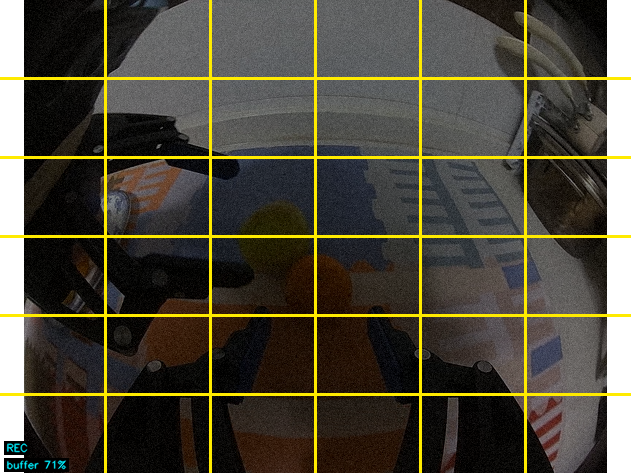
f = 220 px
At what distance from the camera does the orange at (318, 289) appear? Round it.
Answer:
About 12 cm
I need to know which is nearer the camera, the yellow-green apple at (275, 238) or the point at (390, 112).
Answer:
The yellow-green apple at (275, 238)
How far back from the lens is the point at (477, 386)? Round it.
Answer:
About 5 cm
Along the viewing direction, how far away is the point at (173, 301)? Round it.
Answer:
About 14 cm
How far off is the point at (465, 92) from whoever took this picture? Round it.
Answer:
About 21 cm
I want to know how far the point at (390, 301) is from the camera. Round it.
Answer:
About 15 cm
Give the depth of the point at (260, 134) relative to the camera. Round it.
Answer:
About 27 cm
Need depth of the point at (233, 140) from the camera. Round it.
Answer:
About 27 cm
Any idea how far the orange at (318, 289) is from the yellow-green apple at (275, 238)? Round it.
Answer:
About 4 cm
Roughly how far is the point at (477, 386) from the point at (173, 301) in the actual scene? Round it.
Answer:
About 19 cm
